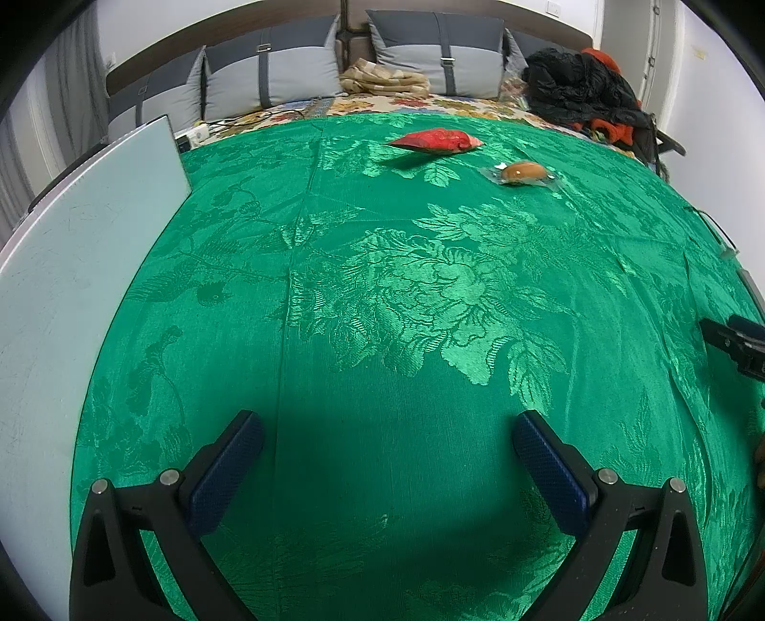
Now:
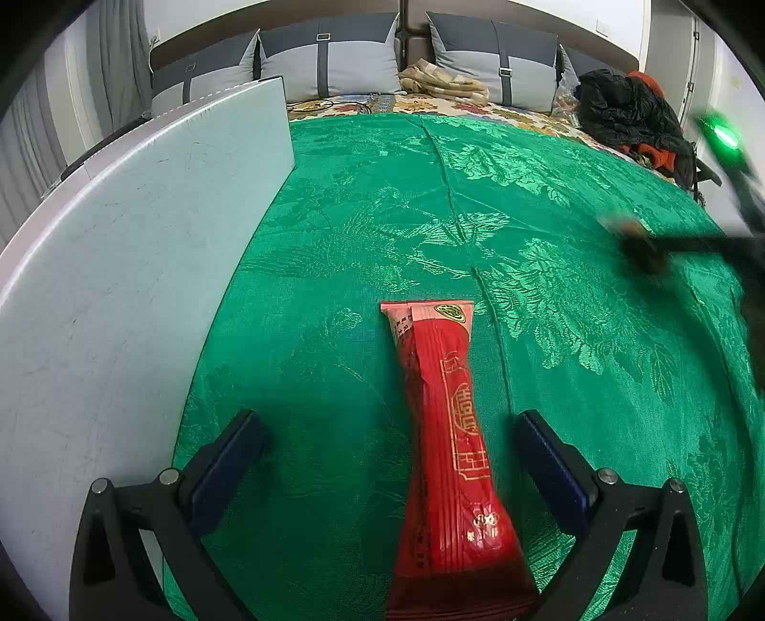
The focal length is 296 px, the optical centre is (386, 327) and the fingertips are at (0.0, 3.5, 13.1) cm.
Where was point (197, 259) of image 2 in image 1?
[83, 297]
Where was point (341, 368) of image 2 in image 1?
[162, 377]
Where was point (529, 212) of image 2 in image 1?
[390, 200]
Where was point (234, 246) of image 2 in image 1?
[118, 279]
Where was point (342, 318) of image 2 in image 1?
[171, 334]
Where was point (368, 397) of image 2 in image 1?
[174, 401]
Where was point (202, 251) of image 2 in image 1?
[88, 289]
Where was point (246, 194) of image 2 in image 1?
[129, 233]
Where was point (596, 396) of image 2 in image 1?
[399, 403]
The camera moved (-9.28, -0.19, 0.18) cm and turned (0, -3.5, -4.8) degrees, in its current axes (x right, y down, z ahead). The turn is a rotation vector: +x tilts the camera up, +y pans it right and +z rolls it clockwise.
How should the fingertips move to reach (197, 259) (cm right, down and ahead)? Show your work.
Match in image 1: (83, 297)
Lens distortion: too large to triangulate
Estimated depth: about 12.3 cm
Right of the camera: about -9.5 cm
Down from the camera: about -3.4 cm
Offset = (right, down, depth) - fingertips = (-9.5, -3.4, 12.3) - (0.0, 3.5, 13.1) = (-9.5, -6.9, -0.8) cm
Between the fingers? no
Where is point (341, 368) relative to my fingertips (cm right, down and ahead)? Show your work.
Match in image 1: (162, 377)
Lens distortion: too large to triangulate
Estimated depth: about 12.7 cm
Right of the camera = (x - centre x) * depth / focal length = (341 - 386) * 12.7 / 296 = -1.9 cm
Down from the camera = (y - centre y) * depth / focal length = (368 - 327) * 12.7 / 296 = 1.8 cm
Offset = (right, down, depth) - fingertips = (-1.9, 1.8, 12.7) - (0.0, 3.5, 13.1) = (-1.9, -1.7, -0.4) cm
Between the fingers? maybe
